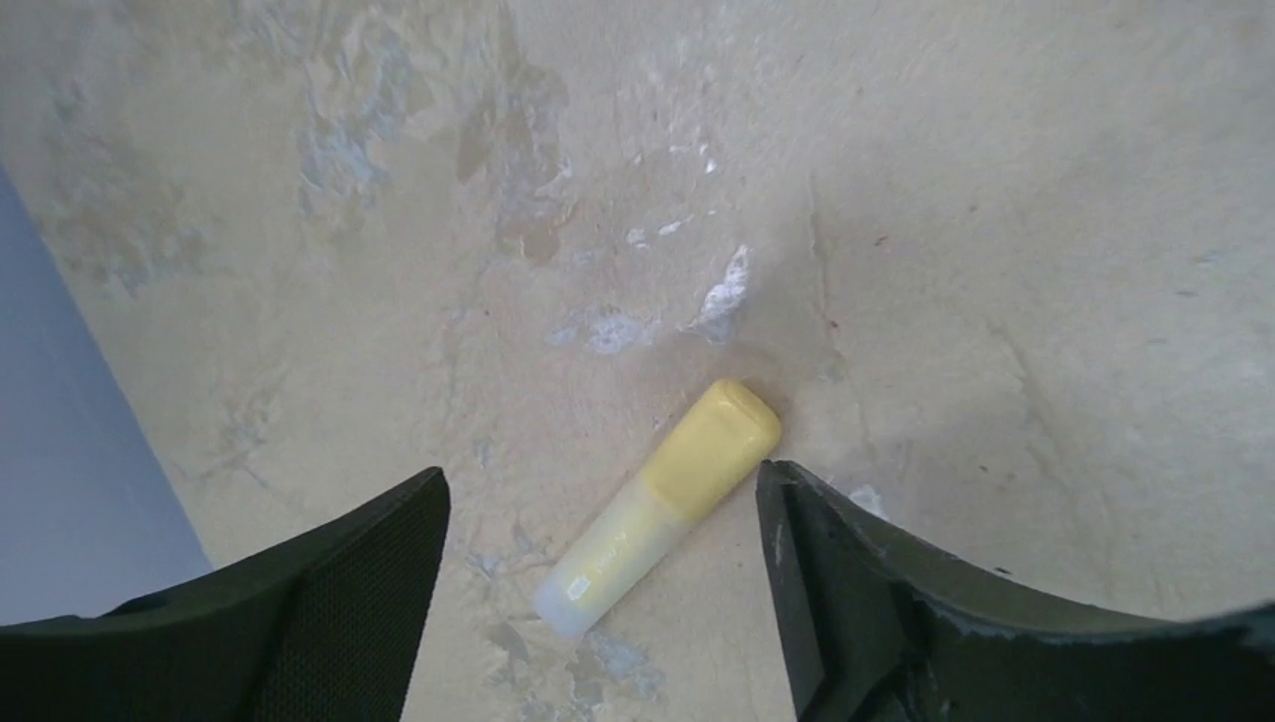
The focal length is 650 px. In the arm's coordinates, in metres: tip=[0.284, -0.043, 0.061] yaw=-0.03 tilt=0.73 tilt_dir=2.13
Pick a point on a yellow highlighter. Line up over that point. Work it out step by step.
Yellow highlighter: pixel (723, 436)
Where the gripper would land: (679, 423)
Error right in the picture ~ 0.013 m
Error up in the picture ~ -0.002 m
Picture right, in the arm's axes = (cos(yaw), sin(yaw)) = (cos(-0.03), sin(-0.03)) = (1.000, -0.030)
Picture up, in the arm's axes = (-sin(yaw), cos(yaw)) = (0.030, 1.000)
Move = error right * picture right + error up * picture up = 0.013 * (1.000, -0.030) + (-0.002) * (0.030, 1.000) = (0.013, -0.002) m
Target = tip + move = (0.284, -0.043) + (0.013, -0.002) = (0.297, -0.045) m
Distance to move = sqrt(0.013**2 + (-0.002)**2) = 0.013 m
Lined up before the move (within 0.02 m)? 0.013 < 0.02, so yes
